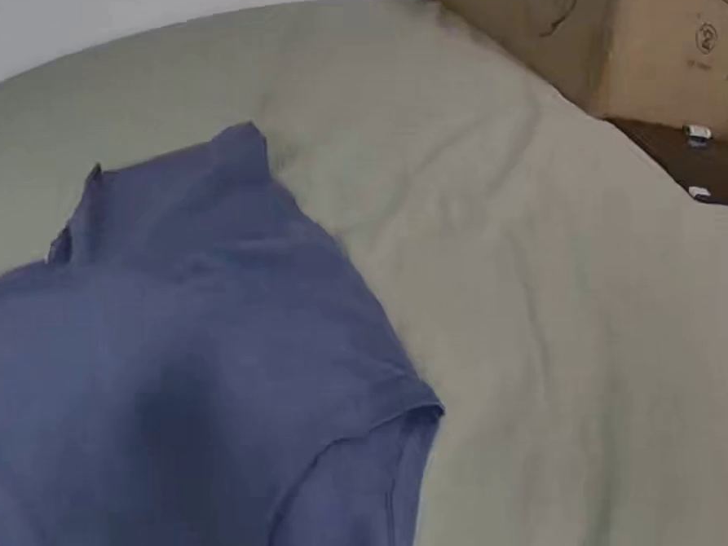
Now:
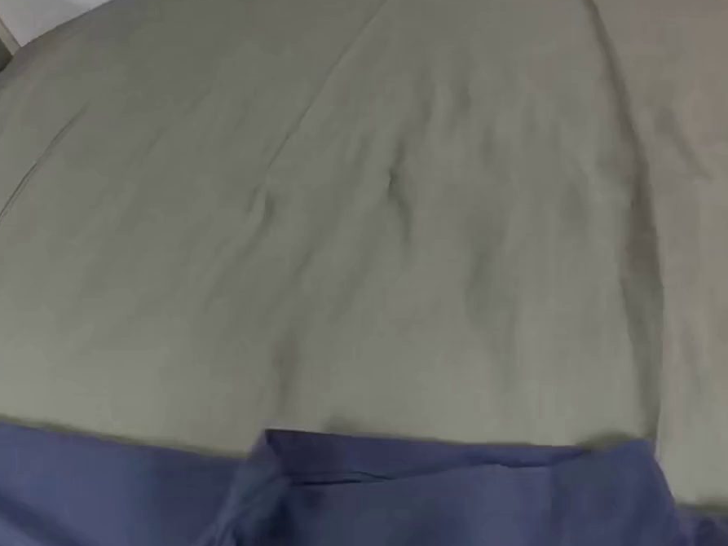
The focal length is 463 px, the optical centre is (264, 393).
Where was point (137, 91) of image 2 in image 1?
out of view
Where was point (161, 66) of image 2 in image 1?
out of view
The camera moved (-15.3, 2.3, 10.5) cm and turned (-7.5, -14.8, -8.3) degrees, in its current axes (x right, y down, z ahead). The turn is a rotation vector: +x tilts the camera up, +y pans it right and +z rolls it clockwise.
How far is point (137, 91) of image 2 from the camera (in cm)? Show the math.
Match in image 1: out of view, so can't triangulate
Estimated depth ≈ 38.2 cm
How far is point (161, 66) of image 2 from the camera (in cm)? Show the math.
Match in image 1: out of view, so can't triangulate
Estimated depth ≈ 39.8 cm
